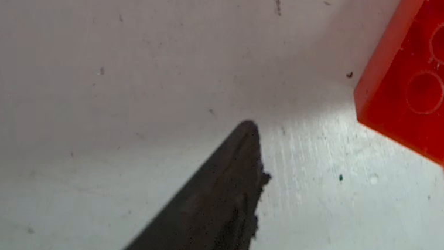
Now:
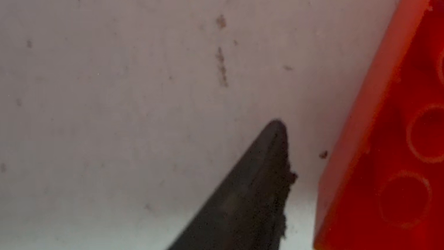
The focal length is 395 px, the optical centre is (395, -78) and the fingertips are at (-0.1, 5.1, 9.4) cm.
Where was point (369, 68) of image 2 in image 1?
out of view
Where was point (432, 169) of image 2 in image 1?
out of view
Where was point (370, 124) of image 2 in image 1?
[403, 34]
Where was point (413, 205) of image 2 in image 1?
[428, 97]
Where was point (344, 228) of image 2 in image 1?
[379, 109]
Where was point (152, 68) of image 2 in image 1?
out of view
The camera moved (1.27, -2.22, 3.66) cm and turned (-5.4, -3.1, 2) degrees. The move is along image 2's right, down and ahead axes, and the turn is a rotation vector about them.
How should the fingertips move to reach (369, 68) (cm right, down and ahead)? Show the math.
In image 1: out of view, so can't triangulate
Depth by eye ~ 10.8 cm
Right of the camera ~ -0.7 cm
Down from the camera ~ 3.7 cm
From the fingertips = (right, down, depth) - fingertips = (-0.7, 3.7, 10.8) - (-0.1, 5.1, 9.4) = (-0.6, -1.4, 1.4) cm
Between the fingers? no
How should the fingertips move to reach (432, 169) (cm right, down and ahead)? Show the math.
In image 1: out of view, so can't triangulate
Depth by eye ~ 9.1 cm
Right of the camera ~ 0.9 cm
Down from the camera ~ 5.3 cm
From the fingertips = (right, down, depth) - fingertips = (0.9, 5.3, 9.1) - (-0.1, 5.1, 9.4) = (1.0, 0.2, -0.3) cm
Between the fingers? yes
